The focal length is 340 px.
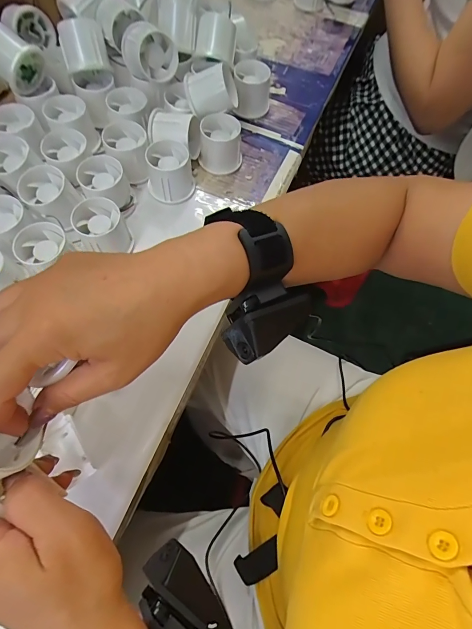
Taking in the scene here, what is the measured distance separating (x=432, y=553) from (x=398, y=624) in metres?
0.034

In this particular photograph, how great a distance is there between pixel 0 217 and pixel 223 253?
1.007ft

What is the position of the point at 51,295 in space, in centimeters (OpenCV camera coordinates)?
(-9.3, -1.0, 17.1)

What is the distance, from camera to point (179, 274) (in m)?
0.183

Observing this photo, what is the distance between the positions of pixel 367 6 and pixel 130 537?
1013mm

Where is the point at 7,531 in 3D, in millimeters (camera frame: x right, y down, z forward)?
(-115, 110, 171)

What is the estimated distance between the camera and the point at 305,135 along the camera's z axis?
19.31 inches

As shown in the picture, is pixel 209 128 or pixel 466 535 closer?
pixel 466 535

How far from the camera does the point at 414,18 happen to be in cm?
49.8

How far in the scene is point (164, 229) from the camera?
0.403 meters

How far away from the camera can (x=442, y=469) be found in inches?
6.76

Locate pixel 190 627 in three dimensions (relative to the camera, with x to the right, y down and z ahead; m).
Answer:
(-0.029, 0.197, 0.214)

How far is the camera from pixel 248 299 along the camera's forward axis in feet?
0.731

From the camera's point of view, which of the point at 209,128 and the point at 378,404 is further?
the point at 209,128

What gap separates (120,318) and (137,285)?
1.9cm

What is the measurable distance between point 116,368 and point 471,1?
0.630 meters

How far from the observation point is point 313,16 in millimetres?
617

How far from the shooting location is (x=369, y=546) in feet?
0.592

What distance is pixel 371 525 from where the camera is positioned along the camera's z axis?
7.15 inches

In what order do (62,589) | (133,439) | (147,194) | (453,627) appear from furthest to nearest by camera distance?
(147,194) → (133,439) → (62,589) → (453,627)

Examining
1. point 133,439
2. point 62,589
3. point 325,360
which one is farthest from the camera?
point 325,360

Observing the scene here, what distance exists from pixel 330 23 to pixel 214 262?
26.69 inches

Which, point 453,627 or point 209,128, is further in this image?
point 209,128
